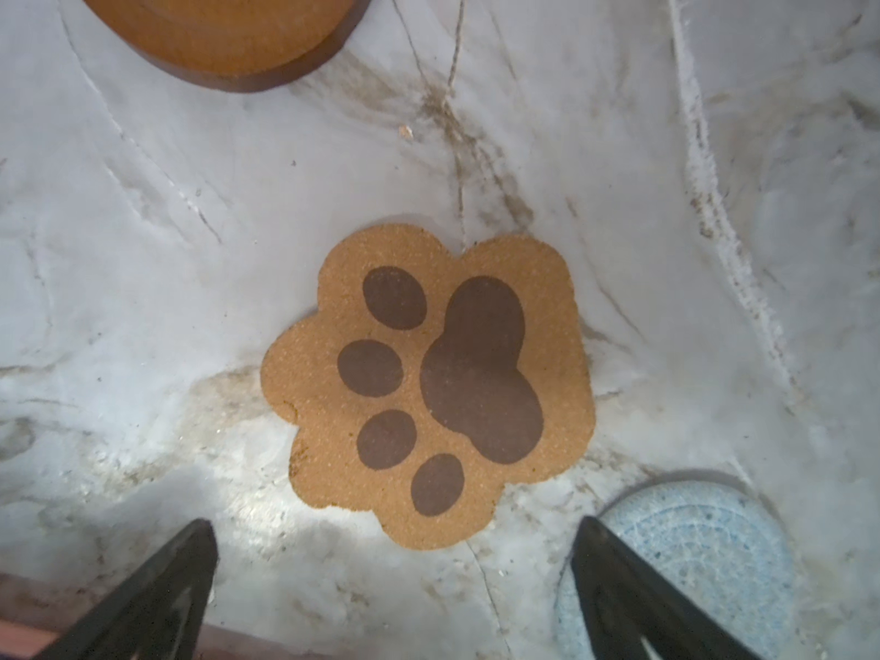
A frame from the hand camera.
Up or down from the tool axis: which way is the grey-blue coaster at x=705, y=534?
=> down
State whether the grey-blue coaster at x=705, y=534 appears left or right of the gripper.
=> right
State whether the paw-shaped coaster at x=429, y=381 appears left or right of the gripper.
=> right
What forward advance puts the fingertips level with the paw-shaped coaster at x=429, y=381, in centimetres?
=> 5.3 cm
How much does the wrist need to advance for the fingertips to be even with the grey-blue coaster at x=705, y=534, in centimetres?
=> 3.9 cm
